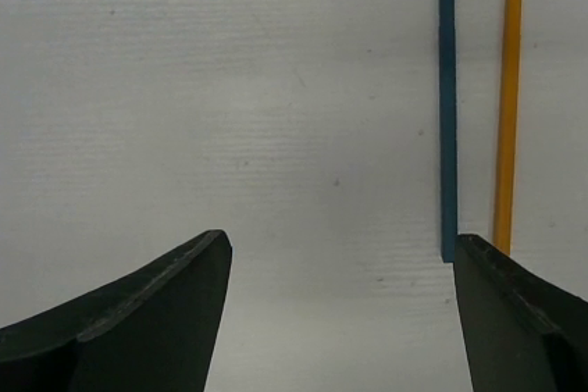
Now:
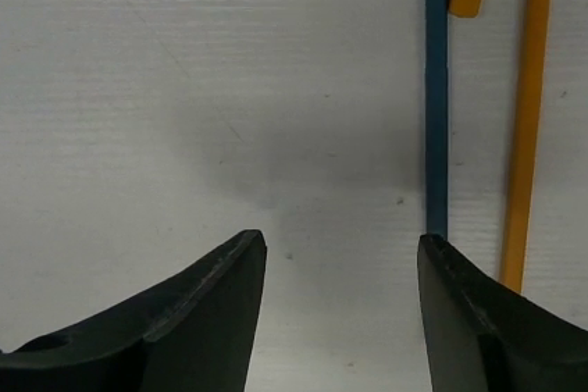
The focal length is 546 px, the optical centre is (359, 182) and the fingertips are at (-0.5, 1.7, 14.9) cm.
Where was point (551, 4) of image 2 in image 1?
out of view
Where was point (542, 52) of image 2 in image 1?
[518, 34]
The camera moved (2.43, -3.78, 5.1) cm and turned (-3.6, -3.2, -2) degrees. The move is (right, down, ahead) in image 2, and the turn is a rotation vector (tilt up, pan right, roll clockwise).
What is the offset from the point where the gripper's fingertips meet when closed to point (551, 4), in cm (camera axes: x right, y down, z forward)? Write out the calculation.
Match in image 1: out of view, so can't triangulate
Estimated depth ≈ 13.0 cm
Right of the camera = (x - centre x) × depth / focal length = (551 - 359) × 13.0 / 546 = 4.6 cm
Down from the camera = (y - centre y) × depth / focal length = (4 - 182) × 13.0 / 546 = -4.2 cm
From the fingertips = (right, down, depth) - fingertips = (4.6, -4.2, 13.0) - (-0.5, 1.7, 14.9) = (5.1, -5.9, -1.9) cm
Between the fingers? no
